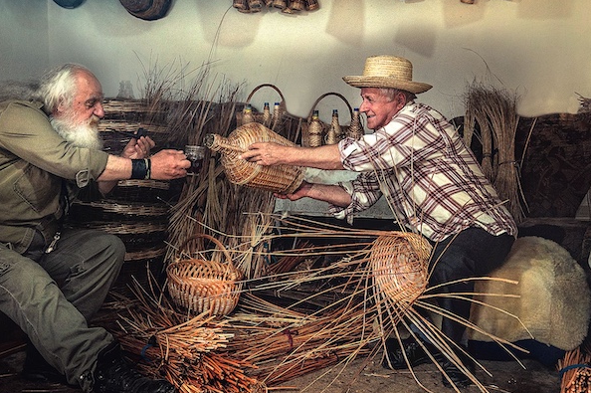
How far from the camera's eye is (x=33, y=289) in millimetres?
2612

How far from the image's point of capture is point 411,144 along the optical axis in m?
2.97

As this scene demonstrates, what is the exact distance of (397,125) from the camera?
2970 millimetres

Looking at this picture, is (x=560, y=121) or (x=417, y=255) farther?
(x=560, y=121)

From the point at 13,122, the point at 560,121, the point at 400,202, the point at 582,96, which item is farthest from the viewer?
the point at 582,96

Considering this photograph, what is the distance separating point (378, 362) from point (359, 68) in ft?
10.0

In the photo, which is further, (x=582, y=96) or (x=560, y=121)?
(x=582, y=96)

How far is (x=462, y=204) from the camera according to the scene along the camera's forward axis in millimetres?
3014

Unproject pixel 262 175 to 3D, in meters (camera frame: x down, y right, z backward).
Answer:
(-0.09, -0.15, -2.96)

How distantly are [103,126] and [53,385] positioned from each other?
4.71 ft

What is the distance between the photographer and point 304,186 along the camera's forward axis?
326cm

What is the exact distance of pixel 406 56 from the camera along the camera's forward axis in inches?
214

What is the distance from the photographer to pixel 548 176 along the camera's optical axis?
4.10 m

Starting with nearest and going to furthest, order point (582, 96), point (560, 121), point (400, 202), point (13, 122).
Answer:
point (13, 122), point (400, 202), point (560, 121), point (582, 96)

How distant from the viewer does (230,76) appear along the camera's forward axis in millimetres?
5725

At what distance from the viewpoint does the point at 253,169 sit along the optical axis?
2905 millimetres

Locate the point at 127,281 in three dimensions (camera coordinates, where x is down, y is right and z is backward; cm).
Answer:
(48, -95, -378)

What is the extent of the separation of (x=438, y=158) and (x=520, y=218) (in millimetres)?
1306

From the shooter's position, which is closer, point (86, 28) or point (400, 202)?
point (400, 202)

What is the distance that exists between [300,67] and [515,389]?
351 cm

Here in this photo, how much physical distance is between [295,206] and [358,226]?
1.01 metres

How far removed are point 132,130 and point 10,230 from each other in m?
1.09

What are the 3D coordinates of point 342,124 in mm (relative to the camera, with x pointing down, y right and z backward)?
(-586, 386, -5404)
